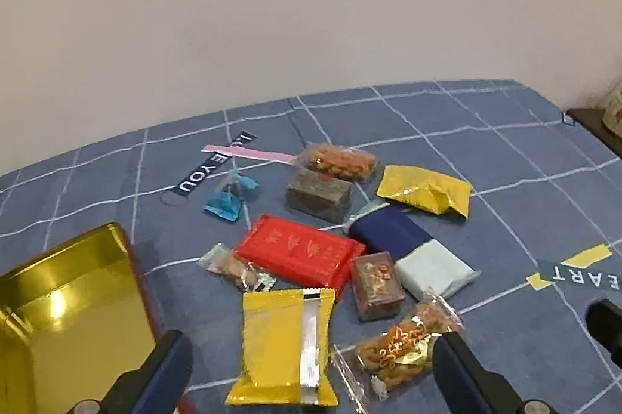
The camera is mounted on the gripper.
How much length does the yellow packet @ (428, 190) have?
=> 3.8 inches
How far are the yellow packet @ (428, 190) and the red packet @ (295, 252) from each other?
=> 5.8 inches
